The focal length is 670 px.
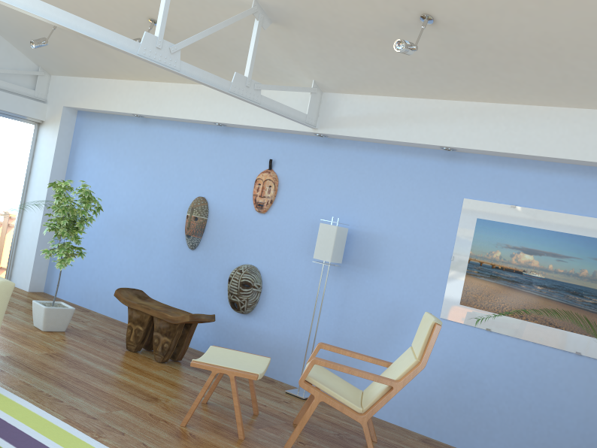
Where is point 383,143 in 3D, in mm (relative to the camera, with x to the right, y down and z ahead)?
(706, -668, 5557)

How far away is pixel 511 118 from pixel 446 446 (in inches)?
96.5

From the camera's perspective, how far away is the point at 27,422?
383cm

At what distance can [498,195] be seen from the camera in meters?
4.94

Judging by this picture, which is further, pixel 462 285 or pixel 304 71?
pixel 304 71

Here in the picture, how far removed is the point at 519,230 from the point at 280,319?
2258 mm

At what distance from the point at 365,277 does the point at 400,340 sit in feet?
1.95

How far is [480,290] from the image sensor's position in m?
4.94

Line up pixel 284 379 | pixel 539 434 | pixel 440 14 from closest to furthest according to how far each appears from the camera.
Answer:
pixel 440 14 < pixel 539 434 < pixel 284 379

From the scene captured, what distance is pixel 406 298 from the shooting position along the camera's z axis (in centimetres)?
528

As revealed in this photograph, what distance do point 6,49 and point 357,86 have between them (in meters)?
4.43

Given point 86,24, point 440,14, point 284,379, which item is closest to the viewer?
point 86,24

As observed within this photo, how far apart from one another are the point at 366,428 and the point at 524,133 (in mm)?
2312

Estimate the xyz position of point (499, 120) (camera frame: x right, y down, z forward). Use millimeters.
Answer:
(1453, -746, 4791)

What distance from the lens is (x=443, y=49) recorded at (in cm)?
451

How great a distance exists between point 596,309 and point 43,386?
3.79 metres

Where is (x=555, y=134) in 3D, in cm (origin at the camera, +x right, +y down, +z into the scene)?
(177, -61, 455)

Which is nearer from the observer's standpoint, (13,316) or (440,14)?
(440,14)

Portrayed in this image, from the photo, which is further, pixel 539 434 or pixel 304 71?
pixel 304 71

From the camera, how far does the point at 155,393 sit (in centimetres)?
487

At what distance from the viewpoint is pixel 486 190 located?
500cm

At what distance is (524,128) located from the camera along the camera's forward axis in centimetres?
468

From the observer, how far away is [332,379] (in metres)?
4.62
